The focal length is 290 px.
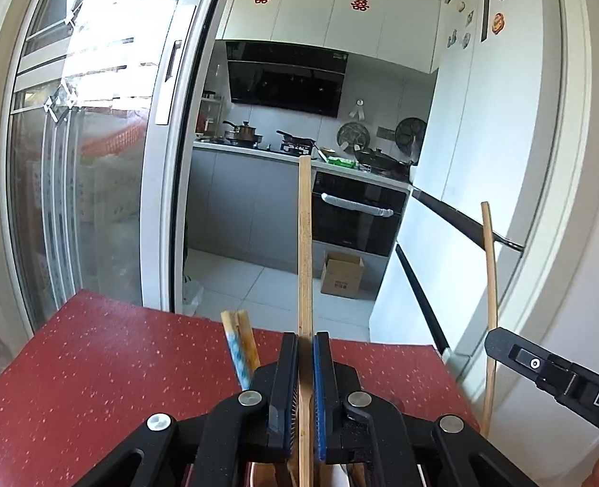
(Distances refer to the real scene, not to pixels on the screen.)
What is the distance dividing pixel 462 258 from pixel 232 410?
720 millimetres

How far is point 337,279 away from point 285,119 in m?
1.30

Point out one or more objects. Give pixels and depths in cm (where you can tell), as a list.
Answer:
- long bamboo chopstick (304, 234)
- red table (88, 368): 31.8 cm
- white fridge (470, 153): 70.3 cm
- open sliding glass door (78, 153)
- oven (358, 220): 185.6 cm
- cardboard box (341, 275): 179.7 cm

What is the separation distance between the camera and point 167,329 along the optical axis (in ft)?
1.49

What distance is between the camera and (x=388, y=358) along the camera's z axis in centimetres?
49.4

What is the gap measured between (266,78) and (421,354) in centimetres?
217.8

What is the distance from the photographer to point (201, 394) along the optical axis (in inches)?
13.52

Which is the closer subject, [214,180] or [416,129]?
[214,180]

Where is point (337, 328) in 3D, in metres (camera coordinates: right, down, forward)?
(0.202, 0.449, 1.503)

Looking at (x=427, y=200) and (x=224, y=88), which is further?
(x=224, y=88)

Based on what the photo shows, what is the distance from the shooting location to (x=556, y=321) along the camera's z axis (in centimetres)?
35.3

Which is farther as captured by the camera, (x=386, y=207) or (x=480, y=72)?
(x=386, y=207)

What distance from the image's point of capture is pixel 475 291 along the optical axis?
0.55 m

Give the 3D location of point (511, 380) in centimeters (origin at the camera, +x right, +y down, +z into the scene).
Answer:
(39.8, 24.8, 40.0)

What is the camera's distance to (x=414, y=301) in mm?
920

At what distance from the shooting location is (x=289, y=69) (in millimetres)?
1911

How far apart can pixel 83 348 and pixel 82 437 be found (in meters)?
0.17

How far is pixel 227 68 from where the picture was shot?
2.09 m
